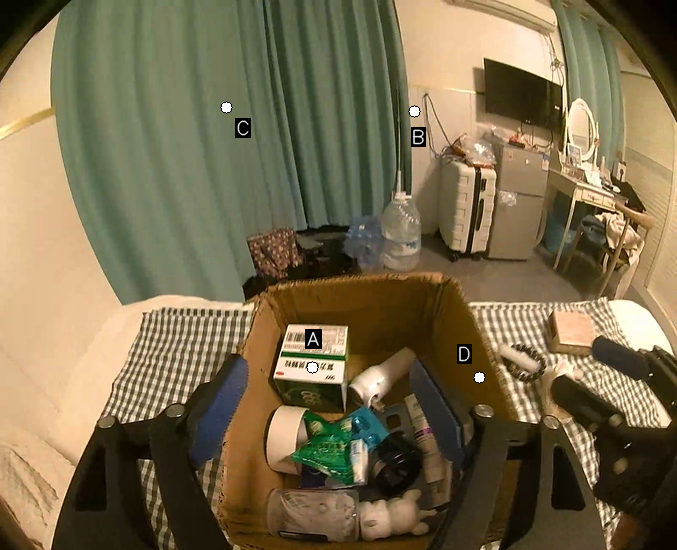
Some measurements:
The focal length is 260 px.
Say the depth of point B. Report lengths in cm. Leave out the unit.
137.8
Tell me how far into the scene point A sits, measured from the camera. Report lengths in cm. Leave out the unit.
26.4
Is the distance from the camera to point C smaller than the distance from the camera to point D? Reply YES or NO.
NO
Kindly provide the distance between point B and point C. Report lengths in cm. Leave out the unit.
119.1
